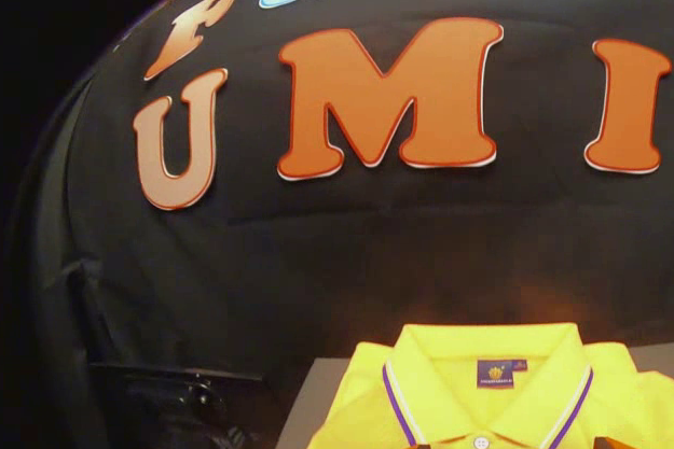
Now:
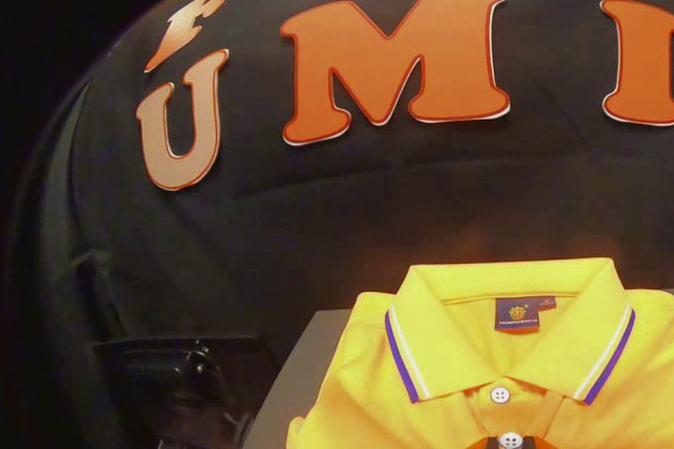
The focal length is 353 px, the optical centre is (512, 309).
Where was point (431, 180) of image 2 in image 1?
[418, 223]
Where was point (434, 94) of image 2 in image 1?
[424, 138]
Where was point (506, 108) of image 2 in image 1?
[491, 156]
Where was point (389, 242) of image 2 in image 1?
[376, 282]
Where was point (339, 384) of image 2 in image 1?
[338, 426]
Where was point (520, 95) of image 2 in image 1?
[506, 142]
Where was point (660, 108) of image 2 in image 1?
[640, 155]
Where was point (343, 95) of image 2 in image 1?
[337, 132]
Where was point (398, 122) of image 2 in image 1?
[389, 164]
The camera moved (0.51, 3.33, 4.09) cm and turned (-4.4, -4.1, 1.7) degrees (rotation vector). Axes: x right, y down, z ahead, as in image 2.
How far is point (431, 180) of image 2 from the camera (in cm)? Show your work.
Match in image 1: (418, 223)
Lens distortion: too large to triangulate
Depth ≈ 54.3 cm
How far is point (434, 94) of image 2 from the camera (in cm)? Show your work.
Match in image 1: (424, 138)
Lens distortion: too large to triangulate
Depth ≈ 44.7 cm
